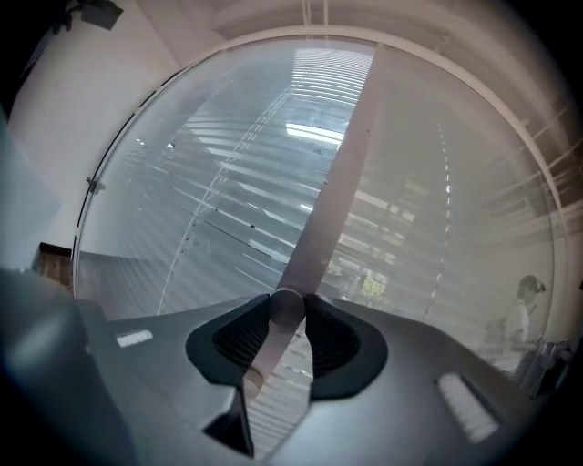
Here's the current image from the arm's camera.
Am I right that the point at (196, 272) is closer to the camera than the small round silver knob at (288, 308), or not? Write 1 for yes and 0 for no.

0

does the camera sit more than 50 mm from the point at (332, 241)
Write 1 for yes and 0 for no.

1

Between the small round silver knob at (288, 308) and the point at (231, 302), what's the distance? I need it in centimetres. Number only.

4.2

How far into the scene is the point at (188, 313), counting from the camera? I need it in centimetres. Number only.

5.6

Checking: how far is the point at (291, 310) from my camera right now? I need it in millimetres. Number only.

95

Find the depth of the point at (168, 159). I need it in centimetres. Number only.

24.3

